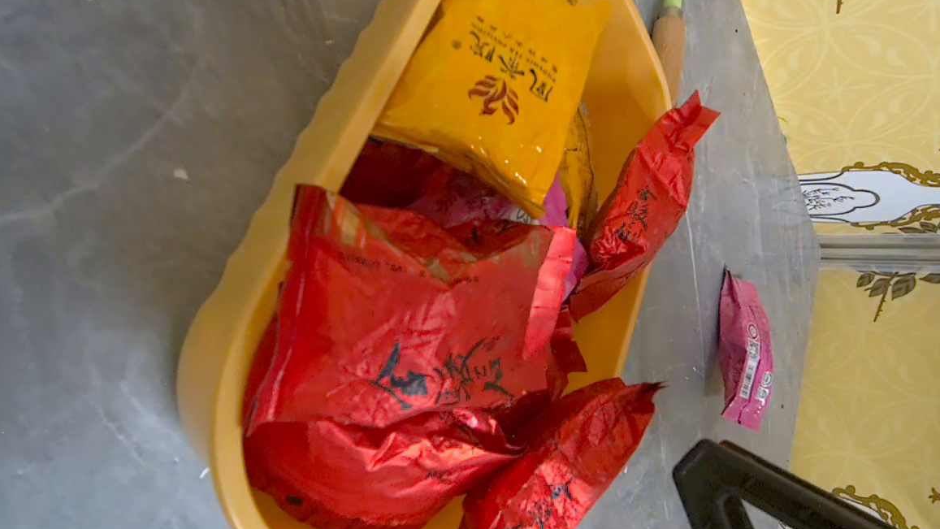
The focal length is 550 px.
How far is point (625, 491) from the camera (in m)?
0.40
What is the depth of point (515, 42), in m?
0.17
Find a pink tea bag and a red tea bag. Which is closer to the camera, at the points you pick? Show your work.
Pink tea bag: at (742, 315), depth ≈ 50.8 cm
Red tea bag: at (650, 197), depth ≈ 22.9 cm
Compare the depths: 22.9 < 50.8
Closer: red tea bag
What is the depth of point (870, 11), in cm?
55.7
